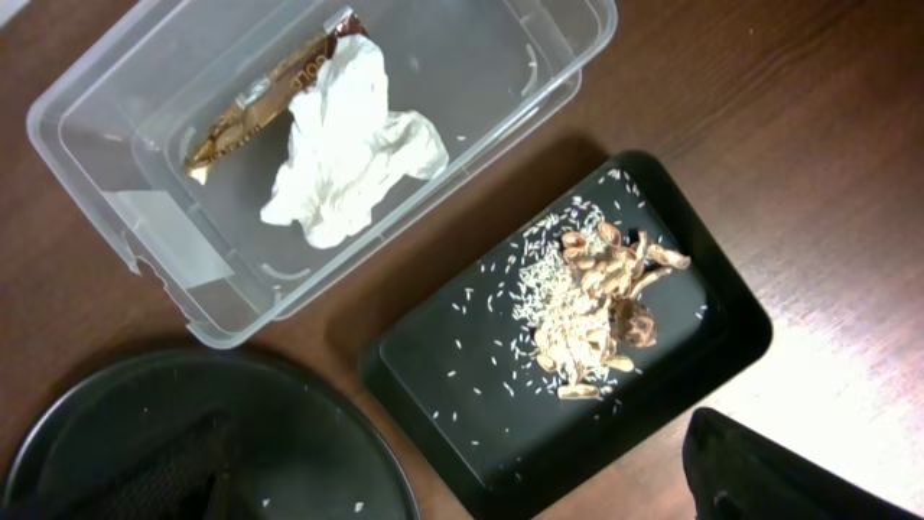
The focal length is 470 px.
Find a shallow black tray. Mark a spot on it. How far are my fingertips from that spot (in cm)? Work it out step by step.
Where the fingertips would meet: pixel (456, 430), depth ~ 9.5 cm
Shallow black tray: pixel (550, 439), depth ~ 39.0 cm
Ahead = object depth - fingertip depth = 39.0 - 9.5 = 29.5 cm
Right of the fingertips ~ 7.8 cm
Down from the fingertips ~ 11.7 cm
Total distance = sqrt(ahead**2 + right**2 + down**2) = sqrt(29.5**2 + 7.8**2 + 11.7**2) = 32.7 cm
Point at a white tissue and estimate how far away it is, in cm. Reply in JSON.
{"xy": [361, 145], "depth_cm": 33.3}
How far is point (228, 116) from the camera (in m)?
0.369
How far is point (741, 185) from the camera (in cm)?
37.1
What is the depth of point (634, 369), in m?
0.381
